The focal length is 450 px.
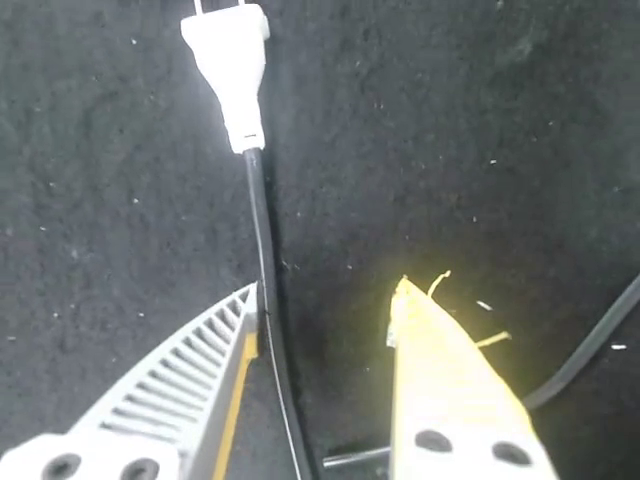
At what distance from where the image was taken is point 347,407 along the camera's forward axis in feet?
0.45

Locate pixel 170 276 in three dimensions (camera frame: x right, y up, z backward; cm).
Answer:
(-4.4, -1.4, -14.4)

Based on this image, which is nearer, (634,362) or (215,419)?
(215,419)

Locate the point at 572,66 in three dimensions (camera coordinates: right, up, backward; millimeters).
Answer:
(80, 50, -138)

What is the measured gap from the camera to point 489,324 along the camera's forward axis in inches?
5.29

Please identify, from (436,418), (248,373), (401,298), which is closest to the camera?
(436,418)

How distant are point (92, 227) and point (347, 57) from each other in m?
0.10

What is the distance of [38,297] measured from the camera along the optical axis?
14.8cm

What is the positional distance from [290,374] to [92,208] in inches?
3.27

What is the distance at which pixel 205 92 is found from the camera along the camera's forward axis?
14.8cm

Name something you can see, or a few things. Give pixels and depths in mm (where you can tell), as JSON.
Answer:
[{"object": "cable", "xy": [262, 249]}, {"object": "loose plug", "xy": [230, 60], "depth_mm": 135}]

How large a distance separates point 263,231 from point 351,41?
0.07 metres

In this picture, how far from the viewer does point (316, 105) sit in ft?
0.47

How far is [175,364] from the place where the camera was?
3.73 inches

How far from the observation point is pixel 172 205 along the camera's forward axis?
0.479 feet

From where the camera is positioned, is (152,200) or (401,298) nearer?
(401,298)

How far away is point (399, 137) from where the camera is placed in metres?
0.14
